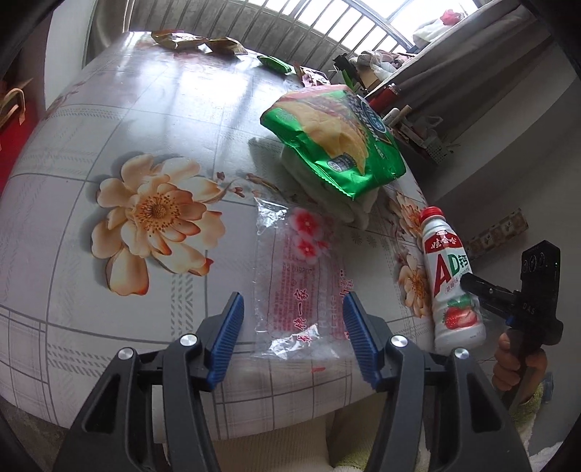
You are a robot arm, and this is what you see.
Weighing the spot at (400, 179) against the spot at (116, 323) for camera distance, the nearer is the spot at (116, 323).
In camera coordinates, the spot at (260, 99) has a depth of 25.6 cm.
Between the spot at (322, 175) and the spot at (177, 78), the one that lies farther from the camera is the spot at (177, 78).
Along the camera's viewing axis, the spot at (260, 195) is 17.2 cm out.
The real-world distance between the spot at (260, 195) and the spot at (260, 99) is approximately 18.1 cm.
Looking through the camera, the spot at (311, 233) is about 18.0 cm away.
